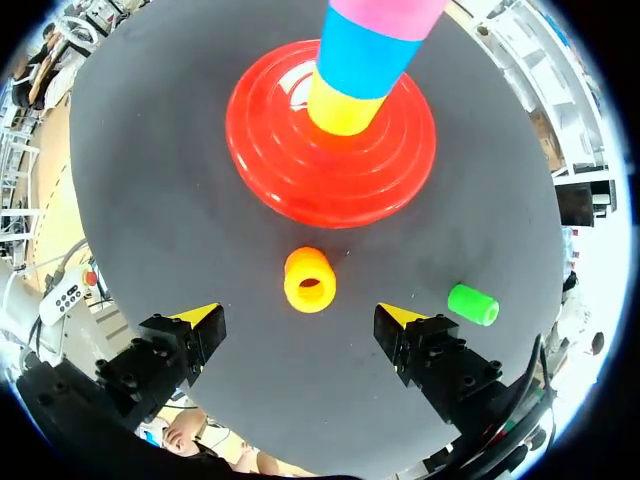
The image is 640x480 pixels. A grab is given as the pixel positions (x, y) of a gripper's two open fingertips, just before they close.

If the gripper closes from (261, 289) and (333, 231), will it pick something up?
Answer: Yes

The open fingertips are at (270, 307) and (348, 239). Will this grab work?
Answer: Yes

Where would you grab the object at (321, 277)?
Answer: [[270, 280], [344, 266]]

